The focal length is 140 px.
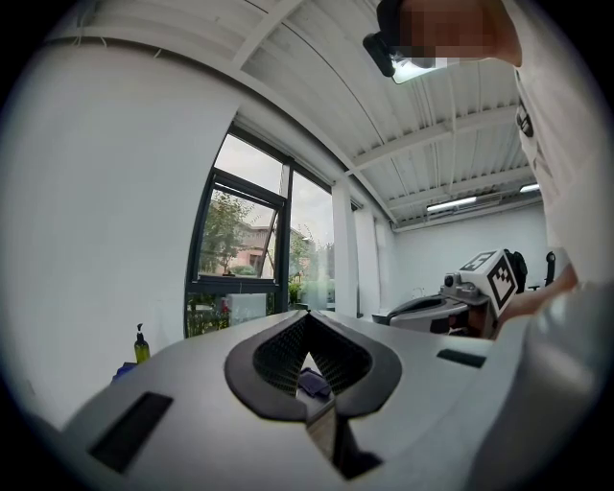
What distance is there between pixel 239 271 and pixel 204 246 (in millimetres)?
329

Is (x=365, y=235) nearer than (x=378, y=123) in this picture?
No

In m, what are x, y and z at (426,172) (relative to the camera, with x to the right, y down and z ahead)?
(2.187, -1.301, 2.089)

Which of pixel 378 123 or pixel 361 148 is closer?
pixel 378 123

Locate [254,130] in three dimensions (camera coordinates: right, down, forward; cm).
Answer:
(-52.9, -109.6, 116.8)

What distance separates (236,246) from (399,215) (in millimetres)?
4207

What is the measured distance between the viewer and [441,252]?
10.145 feet

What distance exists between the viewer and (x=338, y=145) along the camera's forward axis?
5.450 feet

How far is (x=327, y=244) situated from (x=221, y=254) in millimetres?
1483

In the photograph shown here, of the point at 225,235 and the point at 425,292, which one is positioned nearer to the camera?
the point at 225,235

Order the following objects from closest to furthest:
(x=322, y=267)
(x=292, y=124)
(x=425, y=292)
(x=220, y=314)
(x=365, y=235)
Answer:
(x=220, y=314)
(x=292, y=124)
(x=322, y=267)
(x=365, y=235)
(x=425, y=292)

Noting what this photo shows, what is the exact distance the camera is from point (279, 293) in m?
1.226

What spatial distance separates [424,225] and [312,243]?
3652 millimetres

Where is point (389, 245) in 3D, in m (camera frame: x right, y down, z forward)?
(2.041, 0.100, 3.396)

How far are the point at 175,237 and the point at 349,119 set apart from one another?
1993 mm

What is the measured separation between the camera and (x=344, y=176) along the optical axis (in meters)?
2.054

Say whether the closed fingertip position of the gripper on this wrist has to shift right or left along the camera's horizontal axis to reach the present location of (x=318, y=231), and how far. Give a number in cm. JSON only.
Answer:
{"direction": "right", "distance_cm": 12.5}

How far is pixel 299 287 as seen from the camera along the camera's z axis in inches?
64.30

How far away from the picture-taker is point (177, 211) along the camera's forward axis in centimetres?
56.7

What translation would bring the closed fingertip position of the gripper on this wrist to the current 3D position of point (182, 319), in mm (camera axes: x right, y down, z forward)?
(-597, 312, 392)

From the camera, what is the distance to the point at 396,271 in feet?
12.274

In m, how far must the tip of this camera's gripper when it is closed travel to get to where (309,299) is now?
1.745

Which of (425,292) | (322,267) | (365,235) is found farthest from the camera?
(425,292)

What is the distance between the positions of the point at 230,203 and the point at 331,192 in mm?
1561

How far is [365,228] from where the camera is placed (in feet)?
8.774

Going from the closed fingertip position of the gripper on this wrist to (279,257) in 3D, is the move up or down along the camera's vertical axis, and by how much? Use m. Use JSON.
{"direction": "down", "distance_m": 0.088}

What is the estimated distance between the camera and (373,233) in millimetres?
2576
